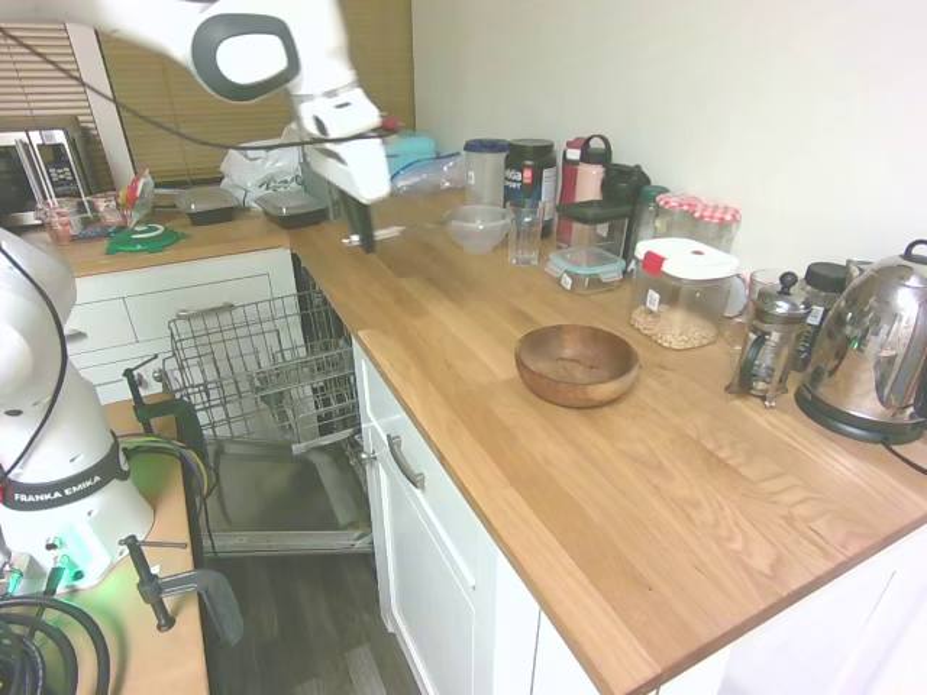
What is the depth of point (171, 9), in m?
0.648
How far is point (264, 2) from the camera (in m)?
0.601
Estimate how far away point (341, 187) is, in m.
0.775
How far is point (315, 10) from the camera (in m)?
0.624
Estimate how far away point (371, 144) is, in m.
0.672
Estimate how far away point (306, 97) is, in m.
0.671
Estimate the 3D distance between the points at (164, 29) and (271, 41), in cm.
15.4
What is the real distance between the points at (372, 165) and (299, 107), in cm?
11.5
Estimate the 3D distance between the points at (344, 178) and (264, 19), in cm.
19.2
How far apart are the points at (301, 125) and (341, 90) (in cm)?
6.8
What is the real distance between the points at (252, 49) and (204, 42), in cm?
4.7
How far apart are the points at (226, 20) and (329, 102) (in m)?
0.132
